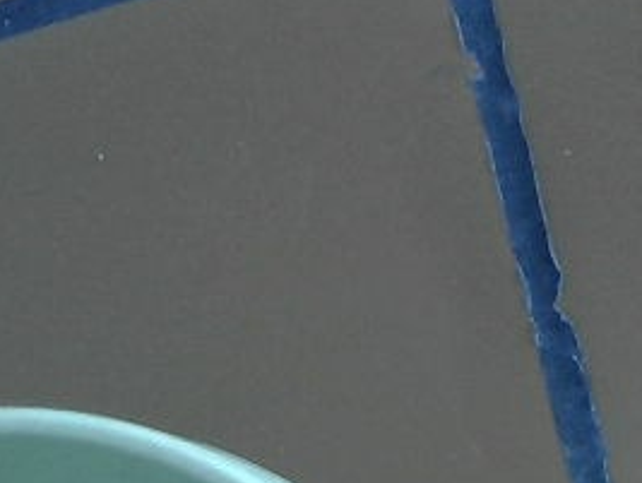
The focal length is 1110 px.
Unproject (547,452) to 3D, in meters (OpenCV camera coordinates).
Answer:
(0.053, 0.050, 0.256)

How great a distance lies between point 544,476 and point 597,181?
0.071m

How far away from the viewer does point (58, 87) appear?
0.292m

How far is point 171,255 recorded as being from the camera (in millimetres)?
283

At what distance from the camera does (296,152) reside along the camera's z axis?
0.900 feet

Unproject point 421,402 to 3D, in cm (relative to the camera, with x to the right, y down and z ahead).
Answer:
(2.4, 3.9, 26.5)

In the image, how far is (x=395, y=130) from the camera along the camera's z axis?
268mm

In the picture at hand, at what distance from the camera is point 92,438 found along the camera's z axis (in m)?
0.189

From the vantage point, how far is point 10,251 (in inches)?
11.60

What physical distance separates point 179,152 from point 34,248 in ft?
0.150

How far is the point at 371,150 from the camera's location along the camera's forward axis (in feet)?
0.883

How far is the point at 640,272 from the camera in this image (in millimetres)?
251

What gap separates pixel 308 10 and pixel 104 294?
0.087 meters

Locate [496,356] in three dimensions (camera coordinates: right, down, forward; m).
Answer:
(0.042, 0.027, 0.260)

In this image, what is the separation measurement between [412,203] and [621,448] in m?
0.076

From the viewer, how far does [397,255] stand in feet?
0.876

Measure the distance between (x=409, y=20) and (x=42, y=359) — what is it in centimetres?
12.6

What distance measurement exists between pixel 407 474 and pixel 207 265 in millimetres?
71
